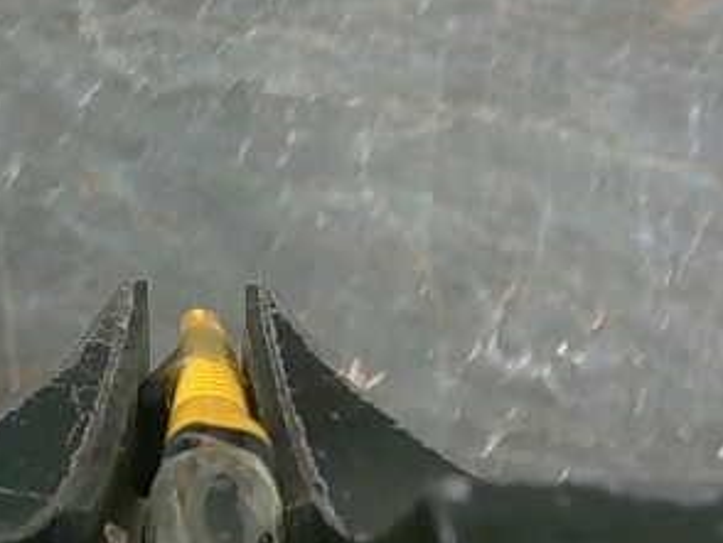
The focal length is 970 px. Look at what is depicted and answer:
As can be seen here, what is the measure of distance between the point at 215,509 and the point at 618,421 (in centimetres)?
28.6

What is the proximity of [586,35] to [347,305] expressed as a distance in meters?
0.14

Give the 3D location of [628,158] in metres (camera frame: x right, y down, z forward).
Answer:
(0.098, -0.043, 0.373)

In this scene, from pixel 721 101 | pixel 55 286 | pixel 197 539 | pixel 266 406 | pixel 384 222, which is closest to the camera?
pixel 197 539

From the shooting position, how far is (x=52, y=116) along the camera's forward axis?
347 mm

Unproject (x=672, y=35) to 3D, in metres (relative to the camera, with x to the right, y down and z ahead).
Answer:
(0.120, -0.093, 0.389)

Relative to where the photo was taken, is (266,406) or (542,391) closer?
(266,406)

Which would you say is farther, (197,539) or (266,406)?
(266,406)

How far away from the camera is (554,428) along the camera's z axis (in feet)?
1.13

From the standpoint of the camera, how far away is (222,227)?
0.35 metres

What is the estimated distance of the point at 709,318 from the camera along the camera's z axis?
1.188ft

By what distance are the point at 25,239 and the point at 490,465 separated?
7.04 inches

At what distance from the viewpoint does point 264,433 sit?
3.70 inches

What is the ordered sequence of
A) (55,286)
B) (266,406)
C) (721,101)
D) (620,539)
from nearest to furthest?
(620,539)
(266,406)
(55,286)
(721,101)

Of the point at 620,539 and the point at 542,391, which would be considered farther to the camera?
the point at 542,391

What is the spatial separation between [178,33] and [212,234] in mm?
83

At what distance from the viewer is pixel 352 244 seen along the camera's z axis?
1.151ft

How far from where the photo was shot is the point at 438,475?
0.08 m

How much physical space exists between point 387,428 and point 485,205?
0.897 feet

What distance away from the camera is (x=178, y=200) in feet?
1.13

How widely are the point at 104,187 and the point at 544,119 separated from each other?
16.7cm

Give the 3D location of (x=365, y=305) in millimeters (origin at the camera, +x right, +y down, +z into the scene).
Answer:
(0, 12, 346)

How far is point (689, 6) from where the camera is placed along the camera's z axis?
0.39 metres
